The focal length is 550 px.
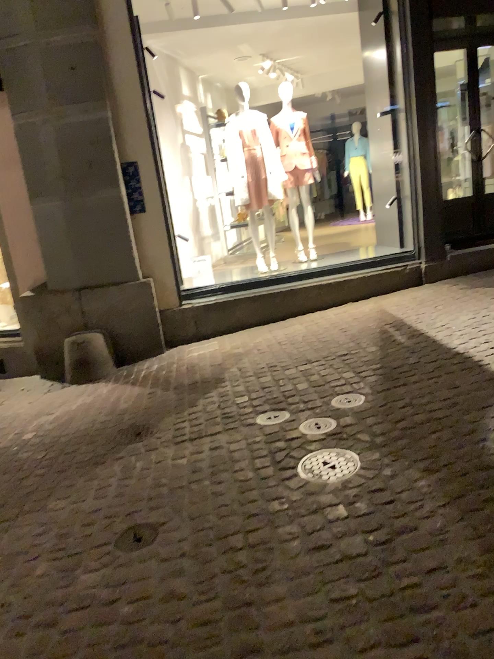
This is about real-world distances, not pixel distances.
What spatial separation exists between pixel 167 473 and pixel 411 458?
1.24 metres

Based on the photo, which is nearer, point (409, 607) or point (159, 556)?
point (409, 607)

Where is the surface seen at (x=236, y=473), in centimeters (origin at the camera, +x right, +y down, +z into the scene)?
(-5, 75, 270)

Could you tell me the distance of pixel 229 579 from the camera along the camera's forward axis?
1951 millimetres

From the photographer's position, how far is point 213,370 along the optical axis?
430cm

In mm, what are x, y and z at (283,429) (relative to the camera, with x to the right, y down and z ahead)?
(211, 609, 3090)

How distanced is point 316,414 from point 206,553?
1.27 metres

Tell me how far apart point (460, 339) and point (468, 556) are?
7.29 feet

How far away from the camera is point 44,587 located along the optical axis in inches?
83.9

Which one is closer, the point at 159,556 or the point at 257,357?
the point at 159,556

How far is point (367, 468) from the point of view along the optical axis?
8.23 feet

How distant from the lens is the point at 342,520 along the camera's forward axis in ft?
7.09

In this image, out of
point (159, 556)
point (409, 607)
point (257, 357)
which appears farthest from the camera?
point (257, 357)

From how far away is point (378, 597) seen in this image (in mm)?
1731

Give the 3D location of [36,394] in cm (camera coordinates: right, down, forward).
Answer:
(-181, 62, 472)

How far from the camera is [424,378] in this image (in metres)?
3.36

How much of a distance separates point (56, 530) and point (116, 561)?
489 mm

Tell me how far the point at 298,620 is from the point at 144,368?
3261 millimetres

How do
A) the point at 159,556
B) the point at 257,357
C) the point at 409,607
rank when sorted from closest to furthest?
the point at 409,607
the point at 159,556
the point at 257,357

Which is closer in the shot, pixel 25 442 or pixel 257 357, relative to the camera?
pixel 25 442

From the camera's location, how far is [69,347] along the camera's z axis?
491 centimetres

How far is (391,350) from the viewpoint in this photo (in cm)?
397

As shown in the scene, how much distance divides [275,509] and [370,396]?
3.98 ft
